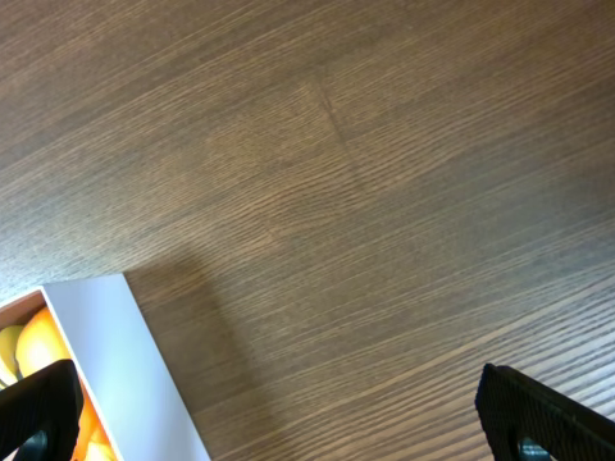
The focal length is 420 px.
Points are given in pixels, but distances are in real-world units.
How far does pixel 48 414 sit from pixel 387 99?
28.4 centimetres

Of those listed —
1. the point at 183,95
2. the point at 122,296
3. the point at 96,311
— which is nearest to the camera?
the point at 96,311

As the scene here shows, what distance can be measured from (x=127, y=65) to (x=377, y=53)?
19.2cm

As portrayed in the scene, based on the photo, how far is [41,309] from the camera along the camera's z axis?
10.54 inches

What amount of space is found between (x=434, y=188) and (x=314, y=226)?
9.0cm

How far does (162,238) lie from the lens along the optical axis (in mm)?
310

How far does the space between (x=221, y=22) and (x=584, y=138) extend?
0.278 m

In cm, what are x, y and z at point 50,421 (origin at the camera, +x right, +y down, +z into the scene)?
(-5.1, 3.8, 7.9)

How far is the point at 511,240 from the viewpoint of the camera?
297 millimetres

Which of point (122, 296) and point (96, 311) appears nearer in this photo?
point (96, 311)

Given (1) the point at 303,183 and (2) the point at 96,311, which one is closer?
(2) the point at 96,311

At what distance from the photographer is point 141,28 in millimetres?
318

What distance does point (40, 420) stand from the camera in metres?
0.076

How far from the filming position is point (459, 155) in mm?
301

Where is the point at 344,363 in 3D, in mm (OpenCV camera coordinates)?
(26, 95, 299)

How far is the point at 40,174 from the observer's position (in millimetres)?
317

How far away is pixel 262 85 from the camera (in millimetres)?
311
